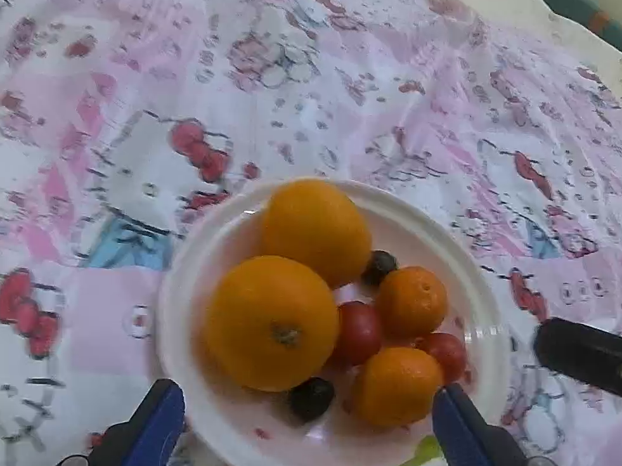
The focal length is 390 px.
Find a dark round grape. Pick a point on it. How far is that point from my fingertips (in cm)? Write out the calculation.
Where the fingertips would meet: pixel (306, 386), depth ≈ 13.1 cm
Dark round grape: pixel (309, 399), depth ≈ 18.4 cm
Forward = object depth − fingertip depth = 18.4 − 13.1 = 5.3 cm
Right of the fingertips ≈ 0.2 cm
Down from the fingertips ≈ 2.1 cm
Total distance = √(forward² + right² + down²) = √(5.3² + 0.2² + 2.1²) = 5.7 cm
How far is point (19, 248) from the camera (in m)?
0.167
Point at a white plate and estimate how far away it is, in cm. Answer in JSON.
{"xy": [330, 463], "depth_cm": 17.6}
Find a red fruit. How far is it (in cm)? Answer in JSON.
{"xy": [443, 348], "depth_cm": 20.2}
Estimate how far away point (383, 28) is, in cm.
38.7
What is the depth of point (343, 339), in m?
0.195
